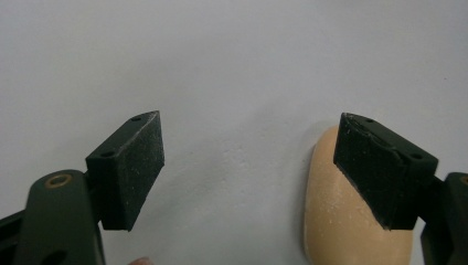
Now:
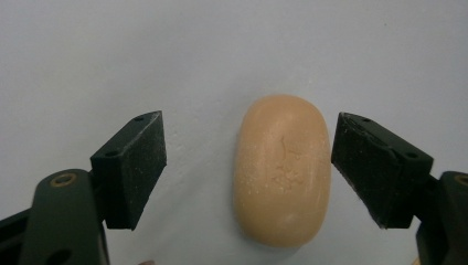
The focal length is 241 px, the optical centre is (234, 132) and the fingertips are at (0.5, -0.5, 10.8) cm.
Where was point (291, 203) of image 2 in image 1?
[381, 241]
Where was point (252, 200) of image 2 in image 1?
[333, 230]
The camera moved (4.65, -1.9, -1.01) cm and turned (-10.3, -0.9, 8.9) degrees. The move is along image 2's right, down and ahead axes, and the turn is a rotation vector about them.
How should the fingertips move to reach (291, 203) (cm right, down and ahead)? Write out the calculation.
Same point in image 1: (381, 241)
Lens distortion: small
Without the rotation = (381, 241) rotated by (10.3, 0.9, -8.9) degrees = (389, 171)
Shift in x = 389 - 291 = 98 px
Pixels from centre = 389 - 234 = 155 px
Depth = (focal length * move right - pixels from centre * move ahead) / shift = (241 * 4.65 - 155 * (-1.01)) / 98 = (1120.65 - (-156.55)) / 98 = 1277.2 / 98 = 13.0 cm
Right of the camera = (x - centre x) * depth / focal length = (291 - 234) * 13.0 / 241 = 3.1 cm
Down from the camera = (y - centre y) * depth / focal length = (203 - 132) * 13.0 / 241 = 3.8 cm
From the fingertips = (right, down, depth) - fingertips = (3.1, 3.8, 13.0) - (0.5, -0.5, 10.8) = (2.6, 4.3, 2.2) cm
Between the fingers? no
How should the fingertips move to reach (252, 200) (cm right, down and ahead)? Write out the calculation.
Same point in image 1: (333, 230)
Lens distortion: small
Without the rotation = (333, 230) rotated by (10.3, 0.9, -8.9) degrees = (343, 167)
Shift in x = 343 - 252 = 91 px
Pixels from centre = 343 - 234 = 109 px
Depth = (focal length * move right - pixels from centre * move ahead) / shift = (241 * 4.65 - 109 * (-1.01)) / 91 = (1120.65 - (-110.09)) / 91 = 1230.74 / 91 = 13.5 cm
Right of the camera = (x - centre x) * depth / focal length = (252 - 234) * 13.5 / 241 = 1.0 cm
Down from the camera = (y - centre y) * depth / focal length = (200 - 132) * 13.5 / 241 = 3.8 cm
From the fingertips = (right, down, depth) - fingertips = (1.0, 3.8, 13.5) - (0.5, -0.5, 10.8) = (0.5, 4.3, 2.7) cm
Between the fingers? no
